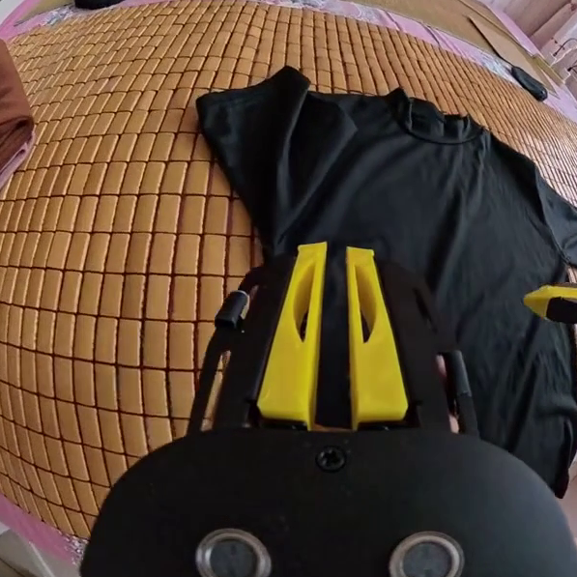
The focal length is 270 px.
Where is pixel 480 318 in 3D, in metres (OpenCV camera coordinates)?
(0.231, 0.045, 0.279)

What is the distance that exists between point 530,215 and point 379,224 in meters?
0.31

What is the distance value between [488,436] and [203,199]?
0.43m

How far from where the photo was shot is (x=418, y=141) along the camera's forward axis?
0.32 m

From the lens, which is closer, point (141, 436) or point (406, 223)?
point (141, 436)

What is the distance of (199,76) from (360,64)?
27.7cm

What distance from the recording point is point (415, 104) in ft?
1.07

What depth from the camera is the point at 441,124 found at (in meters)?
0.33

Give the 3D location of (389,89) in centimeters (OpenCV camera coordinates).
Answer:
(15.9, -33.1, 35.1)

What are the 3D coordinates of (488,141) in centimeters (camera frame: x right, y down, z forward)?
(34.5, -25.2, 34.1)

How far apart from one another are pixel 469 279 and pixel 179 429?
355 mm

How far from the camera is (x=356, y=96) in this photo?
32.3 centimetres

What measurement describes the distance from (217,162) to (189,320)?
17.1 centimetres

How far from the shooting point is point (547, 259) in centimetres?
31.3

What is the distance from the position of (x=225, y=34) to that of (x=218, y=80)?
146 millimetres

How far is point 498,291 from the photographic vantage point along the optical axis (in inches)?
11.41

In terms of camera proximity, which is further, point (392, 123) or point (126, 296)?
point (392, 123)

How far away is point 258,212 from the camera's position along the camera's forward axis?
27.2cm

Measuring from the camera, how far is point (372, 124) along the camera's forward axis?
1.032ft

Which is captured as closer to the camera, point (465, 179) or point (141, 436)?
point (141, 436)

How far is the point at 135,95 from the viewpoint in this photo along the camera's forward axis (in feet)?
0.95
